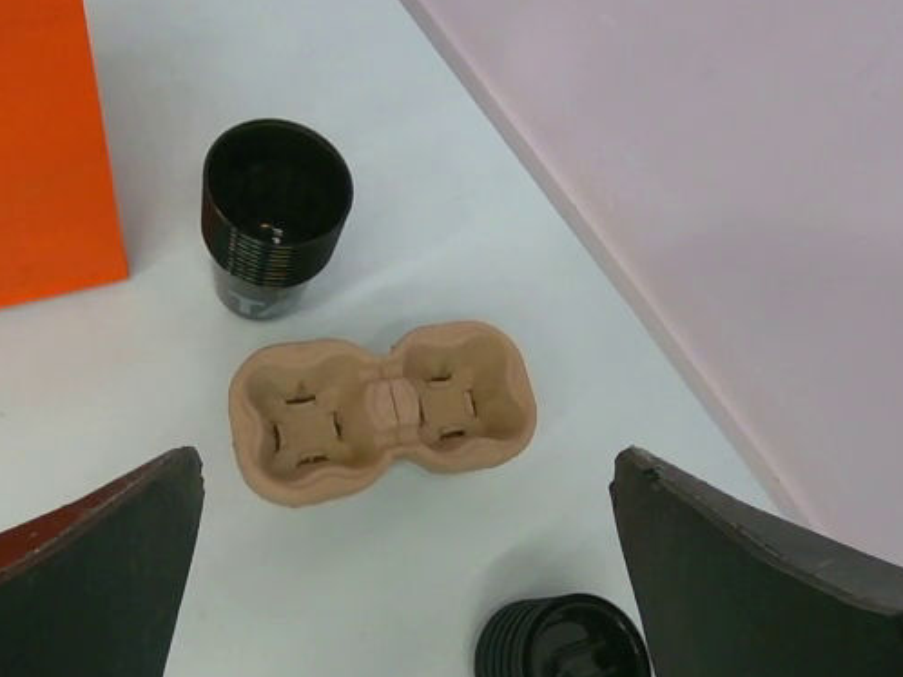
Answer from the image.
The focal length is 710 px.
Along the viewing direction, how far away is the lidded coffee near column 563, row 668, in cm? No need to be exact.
45 centimetres

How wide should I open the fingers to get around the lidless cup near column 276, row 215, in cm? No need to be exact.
9 centimetres

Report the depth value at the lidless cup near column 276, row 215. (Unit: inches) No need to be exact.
20 inches

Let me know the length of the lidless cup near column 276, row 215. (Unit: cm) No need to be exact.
14 centimetres

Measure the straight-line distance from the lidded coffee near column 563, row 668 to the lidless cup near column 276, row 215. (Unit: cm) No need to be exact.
36 centimetres

